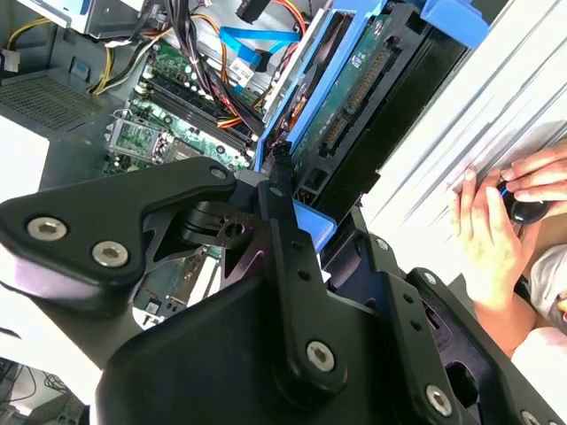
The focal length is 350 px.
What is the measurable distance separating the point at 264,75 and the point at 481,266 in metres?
0.38

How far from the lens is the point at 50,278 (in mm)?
59

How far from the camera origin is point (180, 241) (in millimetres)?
109

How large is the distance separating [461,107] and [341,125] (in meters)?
0.37

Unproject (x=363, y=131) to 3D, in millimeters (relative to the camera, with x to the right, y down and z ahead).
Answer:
(28, -27, 122)

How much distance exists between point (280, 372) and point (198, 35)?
427mm

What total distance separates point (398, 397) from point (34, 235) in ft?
0.24

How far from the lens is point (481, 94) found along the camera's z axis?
417 millimetres

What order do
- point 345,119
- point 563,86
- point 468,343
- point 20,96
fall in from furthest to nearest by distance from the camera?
point 563,86
point 20,96
point 345,119
point 468,343

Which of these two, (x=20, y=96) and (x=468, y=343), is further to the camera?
(x=20, y=96)

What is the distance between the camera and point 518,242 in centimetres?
43.9

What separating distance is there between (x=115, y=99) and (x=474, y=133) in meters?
0.46

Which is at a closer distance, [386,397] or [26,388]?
[386,397]

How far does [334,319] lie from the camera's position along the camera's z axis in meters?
0.08

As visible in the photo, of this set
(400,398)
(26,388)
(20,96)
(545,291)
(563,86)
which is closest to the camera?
(400,398)

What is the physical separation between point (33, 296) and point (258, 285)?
0.04 m

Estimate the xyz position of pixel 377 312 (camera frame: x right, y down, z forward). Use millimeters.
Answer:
(24, 26, 90)

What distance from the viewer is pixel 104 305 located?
6.3cm

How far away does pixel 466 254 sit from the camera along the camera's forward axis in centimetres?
48.3

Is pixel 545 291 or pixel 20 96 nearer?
pixel 20 96

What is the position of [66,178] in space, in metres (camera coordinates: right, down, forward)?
(-0.246, -0.037, 0.397)

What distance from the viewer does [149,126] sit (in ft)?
1.46

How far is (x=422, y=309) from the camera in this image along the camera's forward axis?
0.09m
